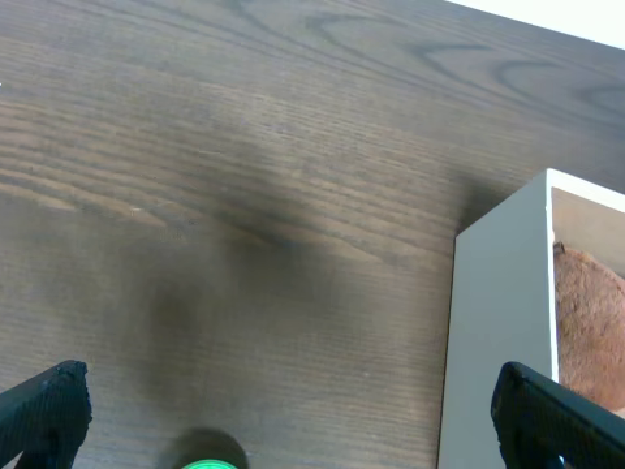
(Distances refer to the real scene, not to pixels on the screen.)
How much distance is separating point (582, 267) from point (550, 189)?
0.053 meters

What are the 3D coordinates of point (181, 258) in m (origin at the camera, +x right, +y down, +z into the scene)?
(-0.090, 0.016, 0.285)

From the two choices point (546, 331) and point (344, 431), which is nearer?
point (546, 331)

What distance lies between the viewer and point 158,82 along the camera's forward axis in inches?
13.49

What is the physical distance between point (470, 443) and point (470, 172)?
0.235 meters

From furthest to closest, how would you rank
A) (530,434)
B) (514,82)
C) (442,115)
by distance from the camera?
(514,82), (442,115), (530,434)

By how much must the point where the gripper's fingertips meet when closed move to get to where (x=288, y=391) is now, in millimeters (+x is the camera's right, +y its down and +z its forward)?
(-9, 65, 172)

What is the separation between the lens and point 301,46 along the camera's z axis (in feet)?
1.331

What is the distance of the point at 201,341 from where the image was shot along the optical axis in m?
0.265

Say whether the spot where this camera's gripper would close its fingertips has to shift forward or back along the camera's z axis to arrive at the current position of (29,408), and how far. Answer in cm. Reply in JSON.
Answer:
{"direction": "back", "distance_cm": 2.3}

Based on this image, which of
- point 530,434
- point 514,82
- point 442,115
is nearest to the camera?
point 530,434

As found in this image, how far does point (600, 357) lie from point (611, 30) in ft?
1.545

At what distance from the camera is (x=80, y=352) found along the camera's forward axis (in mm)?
243

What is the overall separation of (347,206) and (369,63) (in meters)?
0.170

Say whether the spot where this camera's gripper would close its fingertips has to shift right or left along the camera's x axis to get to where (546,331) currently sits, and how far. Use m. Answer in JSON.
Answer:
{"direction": "right", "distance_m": 0.123}

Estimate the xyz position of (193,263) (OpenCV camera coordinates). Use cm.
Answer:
(-8.2, 2.0, 28.6)

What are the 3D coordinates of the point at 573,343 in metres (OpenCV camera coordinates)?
(0.152, 0.064, 0.255)

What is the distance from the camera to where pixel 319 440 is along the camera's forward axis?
260mm

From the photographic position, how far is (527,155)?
0.424 m

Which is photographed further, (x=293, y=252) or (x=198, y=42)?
(x=198, y=42)

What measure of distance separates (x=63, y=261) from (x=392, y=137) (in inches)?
11.15

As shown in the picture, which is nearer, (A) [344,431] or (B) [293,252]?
(A) [344,431]

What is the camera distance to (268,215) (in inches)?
12.50

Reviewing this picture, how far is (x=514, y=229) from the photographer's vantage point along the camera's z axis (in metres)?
0.275

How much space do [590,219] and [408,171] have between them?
0.456 ft

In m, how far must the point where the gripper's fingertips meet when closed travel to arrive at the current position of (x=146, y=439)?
0.184

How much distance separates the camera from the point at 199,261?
0.288 m
